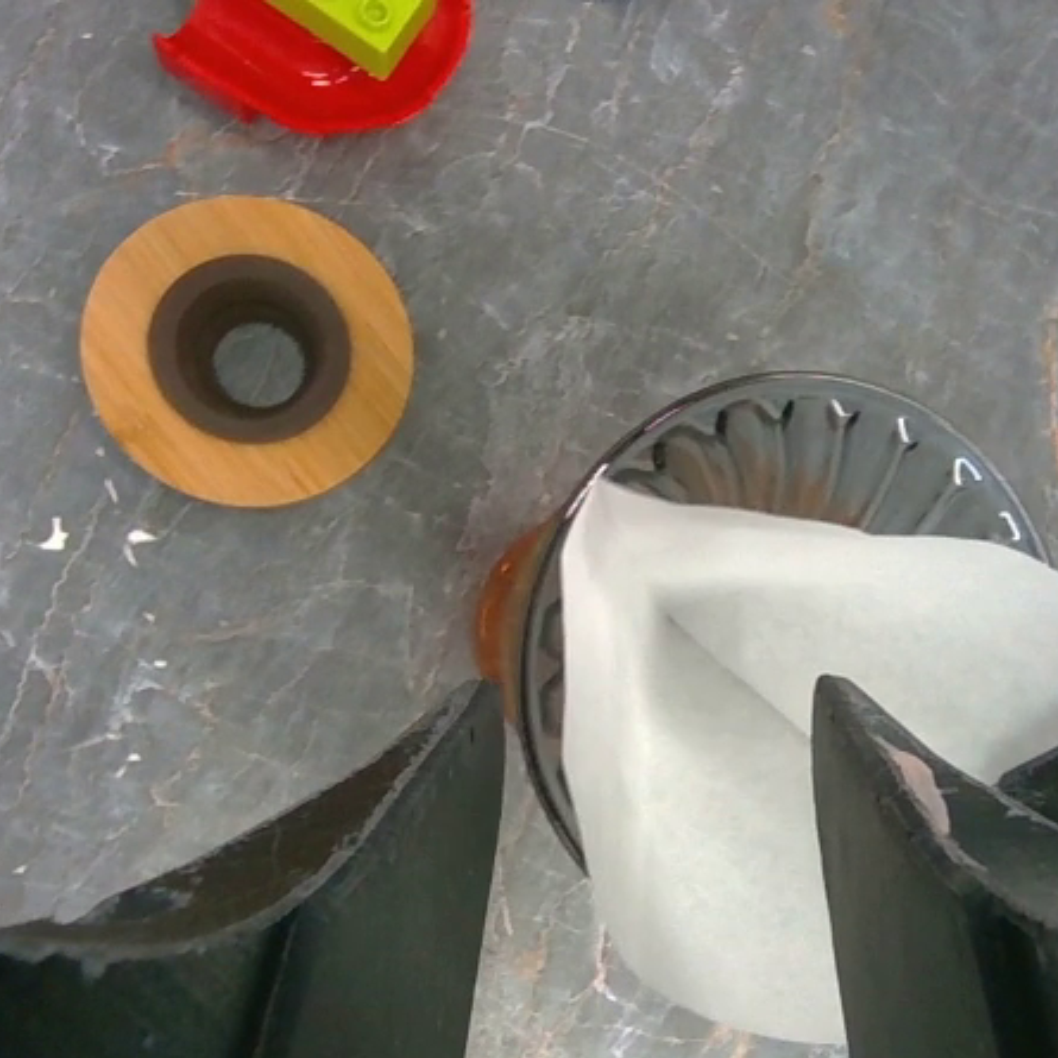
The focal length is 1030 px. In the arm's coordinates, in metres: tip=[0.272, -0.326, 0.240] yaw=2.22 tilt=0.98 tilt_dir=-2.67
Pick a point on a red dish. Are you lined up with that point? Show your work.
Red dish: at (241, 53)
Going straight down, the gripper lands at: (632, 698)
Error right in the image ≈ -0.087 m
Error up in the image ≈ 0.200 m
Image right, in the arm's axes = (cos(yaw), sin(yaw)) = (cos(2.22), sin(2.22)) = (-0.605, 0.797)
Image up, in the arm's axes = (-sin(yaw), cos(yaw)) = (-0.797, -0.605)
Move = error right * image right + error up * image up = -0.087 * (-0.605, 0.797) + 0.200 * (-0.797, -0.605) = (-0.107, -0.190) m
Goal = tip + move = (0.272, -0.326) + (-0.107, -0.190) = (0.165, -0.516) m
Distance to move = sqrt((-0.107)^2 + (-0.190)^2) = 0.218 m
Lined up (within 0.02 m)? 0.218 >= 0.02, so no
